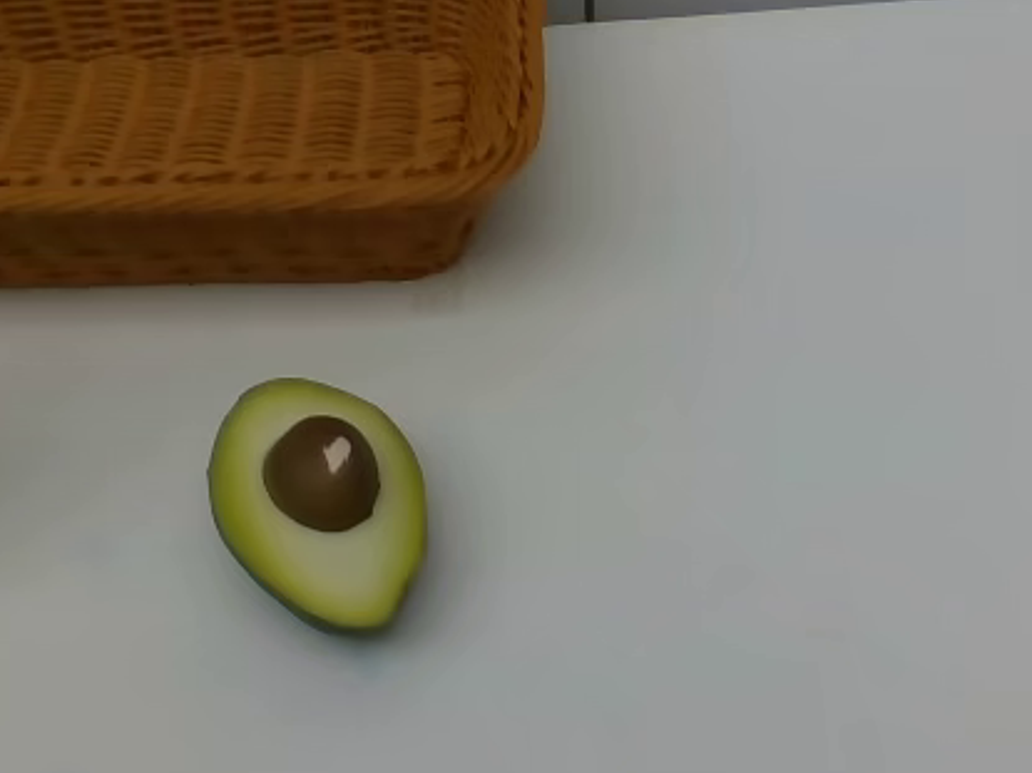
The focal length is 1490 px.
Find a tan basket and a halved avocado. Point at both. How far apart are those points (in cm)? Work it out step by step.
Tan basket: pixel (242, 90), depth ≈ 66.1 cm
Halved avocado: pixel (319, 488), depth ≈ 44.1 cm
Offset across the image ≈ 17.5 cm
Depth offset = 66.1 - 44.1 = 22.0 cm
Straight-line distance = √(offset across the image² + depth offset²) = √(17.5² + 22.0²) = 28.1 cm
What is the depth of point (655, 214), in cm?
58.7
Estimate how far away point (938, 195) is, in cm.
58.3
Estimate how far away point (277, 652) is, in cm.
45.6
